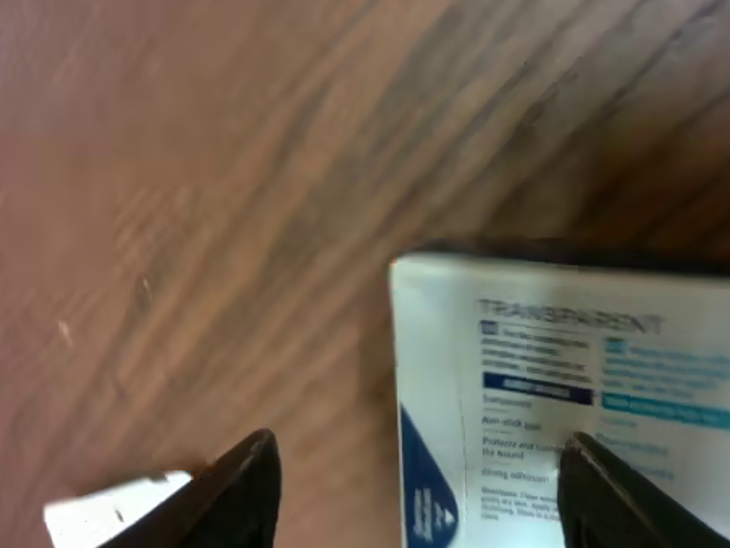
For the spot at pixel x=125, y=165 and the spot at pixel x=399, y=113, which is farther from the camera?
the spot at pixel x=125, y=165
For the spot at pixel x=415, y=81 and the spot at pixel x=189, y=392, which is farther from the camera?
the spot at pixel x=189, y=392
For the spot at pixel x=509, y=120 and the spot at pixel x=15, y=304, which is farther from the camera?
the spot at pixel x=15, y=304
